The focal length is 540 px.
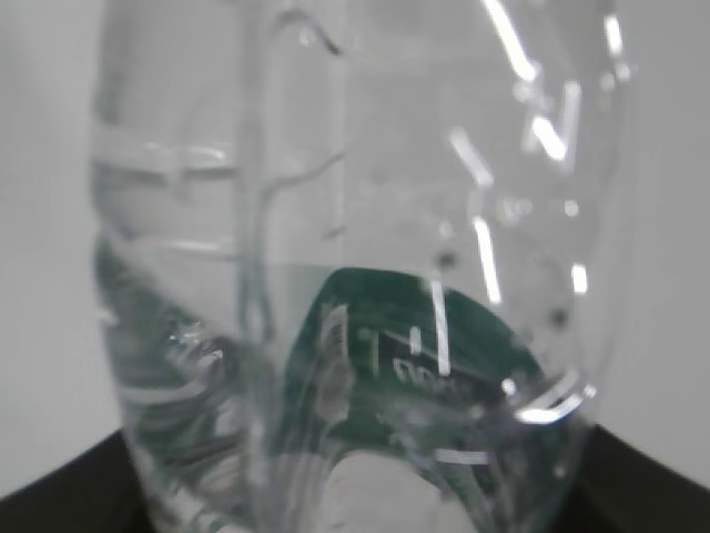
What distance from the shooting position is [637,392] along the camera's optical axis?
276 millimetres

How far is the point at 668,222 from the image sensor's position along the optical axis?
0.267 metres

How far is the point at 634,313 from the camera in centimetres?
27.8

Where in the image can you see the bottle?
(366,221)

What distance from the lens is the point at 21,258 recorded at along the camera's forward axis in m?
0.330

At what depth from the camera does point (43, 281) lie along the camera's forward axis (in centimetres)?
33.4

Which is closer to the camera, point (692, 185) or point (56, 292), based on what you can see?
point (692, 185)

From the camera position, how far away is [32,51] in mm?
313

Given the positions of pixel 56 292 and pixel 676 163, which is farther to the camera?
pixel 56 292

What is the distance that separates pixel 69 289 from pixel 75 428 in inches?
3.37

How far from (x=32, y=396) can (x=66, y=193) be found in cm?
12.6

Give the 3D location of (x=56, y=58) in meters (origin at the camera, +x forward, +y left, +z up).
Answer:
(0.316, 0.173, 0.109)

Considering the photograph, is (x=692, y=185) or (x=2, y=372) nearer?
(x=692, y=185)

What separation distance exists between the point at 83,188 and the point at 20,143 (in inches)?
1.64

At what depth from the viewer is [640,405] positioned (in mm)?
275

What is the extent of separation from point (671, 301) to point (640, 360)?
33 mm

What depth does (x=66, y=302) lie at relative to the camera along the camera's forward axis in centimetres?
33.9

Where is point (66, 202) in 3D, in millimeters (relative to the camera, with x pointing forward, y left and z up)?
(333, 177, 27)
